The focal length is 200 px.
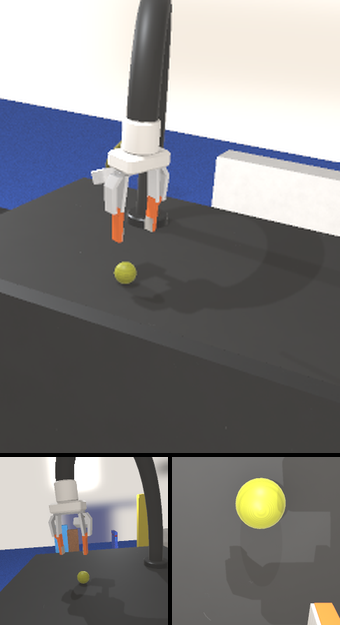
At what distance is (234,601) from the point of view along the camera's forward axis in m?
0.224

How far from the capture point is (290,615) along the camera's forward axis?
0.234 m

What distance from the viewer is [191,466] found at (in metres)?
0.165

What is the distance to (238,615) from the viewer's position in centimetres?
23.3

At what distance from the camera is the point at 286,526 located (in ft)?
0.616

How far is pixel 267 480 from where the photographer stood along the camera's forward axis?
147 mm

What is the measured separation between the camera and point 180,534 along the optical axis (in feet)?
0.623

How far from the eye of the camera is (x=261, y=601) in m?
0.225

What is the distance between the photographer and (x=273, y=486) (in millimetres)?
144
